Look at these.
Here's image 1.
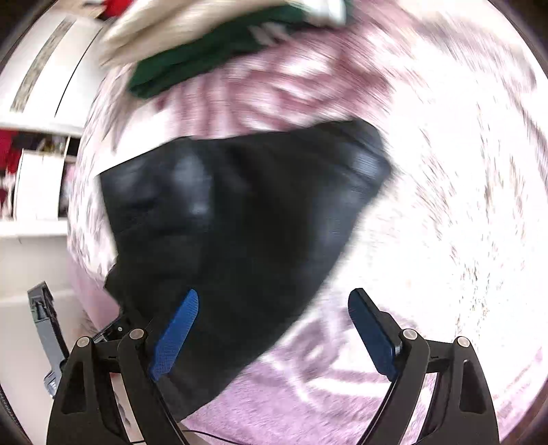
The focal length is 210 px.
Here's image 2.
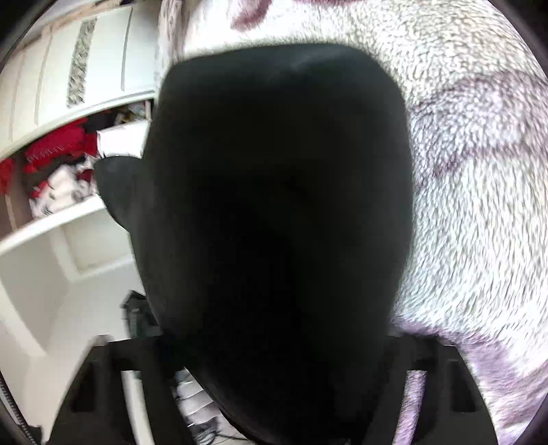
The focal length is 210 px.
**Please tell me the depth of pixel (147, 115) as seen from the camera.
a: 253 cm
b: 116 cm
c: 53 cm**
b

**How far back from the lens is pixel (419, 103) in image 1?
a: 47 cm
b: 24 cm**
b

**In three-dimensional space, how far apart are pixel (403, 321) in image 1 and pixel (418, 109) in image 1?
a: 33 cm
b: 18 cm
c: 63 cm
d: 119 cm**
a

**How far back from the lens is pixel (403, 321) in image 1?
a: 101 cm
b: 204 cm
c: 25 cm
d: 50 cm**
c

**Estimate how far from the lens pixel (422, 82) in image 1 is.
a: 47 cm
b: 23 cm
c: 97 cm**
b

